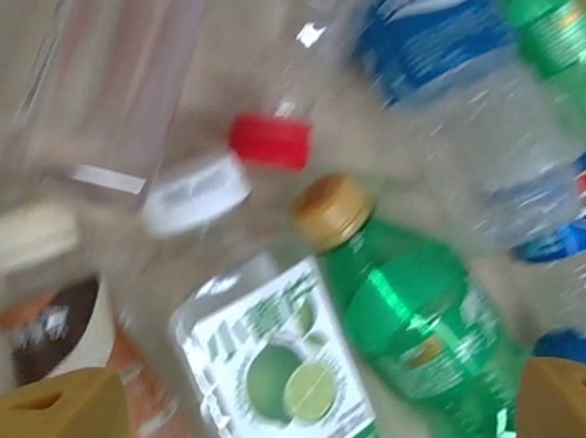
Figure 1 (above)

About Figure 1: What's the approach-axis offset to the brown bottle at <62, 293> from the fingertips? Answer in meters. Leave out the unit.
0.097
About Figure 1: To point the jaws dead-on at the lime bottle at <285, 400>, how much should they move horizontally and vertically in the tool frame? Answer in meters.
left: 0.011, down: 0.114
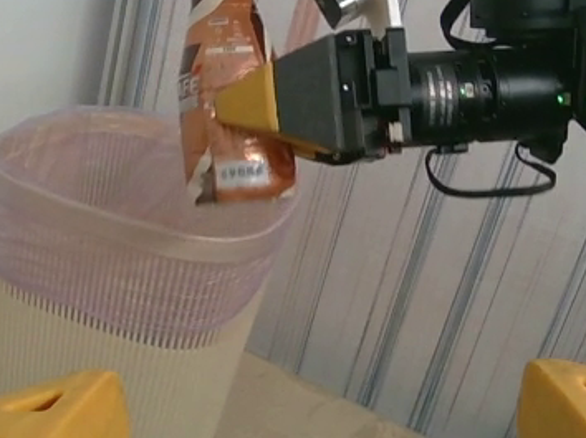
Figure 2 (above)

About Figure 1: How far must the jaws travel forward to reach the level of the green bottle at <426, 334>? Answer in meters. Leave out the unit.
0.128
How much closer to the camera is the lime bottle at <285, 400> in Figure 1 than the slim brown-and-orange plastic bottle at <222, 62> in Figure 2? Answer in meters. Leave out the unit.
0.116
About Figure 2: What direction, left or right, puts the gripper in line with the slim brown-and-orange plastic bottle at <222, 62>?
left
